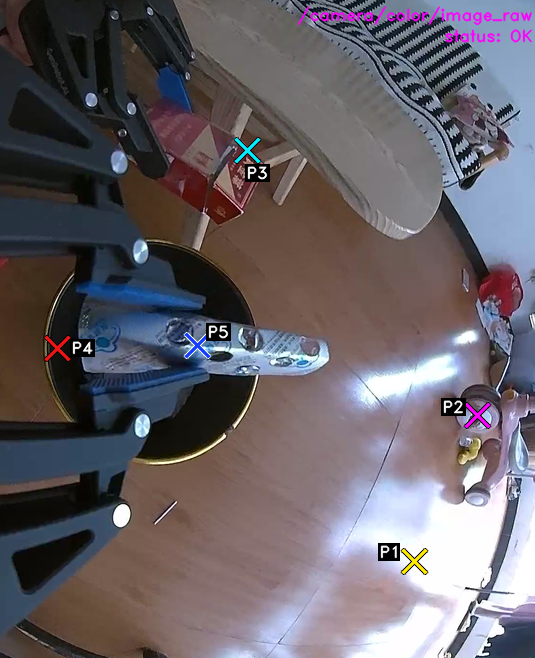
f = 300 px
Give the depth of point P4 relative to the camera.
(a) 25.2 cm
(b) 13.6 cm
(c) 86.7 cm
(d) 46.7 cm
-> (a)
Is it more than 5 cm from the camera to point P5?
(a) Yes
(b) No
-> (a)
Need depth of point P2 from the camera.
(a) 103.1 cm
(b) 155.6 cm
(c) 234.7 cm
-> (a)
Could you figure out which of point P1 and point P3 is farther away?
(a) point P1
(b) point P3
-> (a)
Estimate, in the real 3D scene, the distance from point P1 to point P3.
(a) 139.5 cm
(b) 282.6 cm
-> (a)
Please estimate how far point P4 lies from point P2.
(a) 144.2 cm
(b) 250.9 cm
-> (a)
